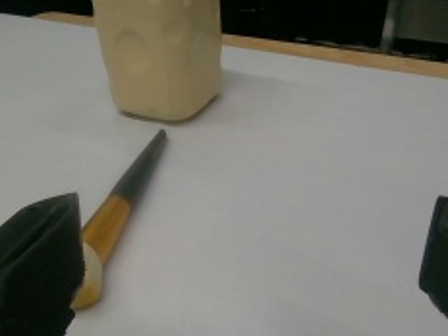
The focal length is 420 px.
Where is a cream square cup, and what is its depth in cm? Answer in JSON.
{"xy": [155, 2], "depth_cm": 29.0}
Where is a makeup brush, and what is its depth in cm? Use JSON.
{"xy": [103, 226], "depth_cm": 23.3}
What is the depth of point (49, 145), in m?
0.341
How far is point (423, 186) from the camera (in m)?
0.271
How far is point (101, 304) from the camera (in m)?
0.212
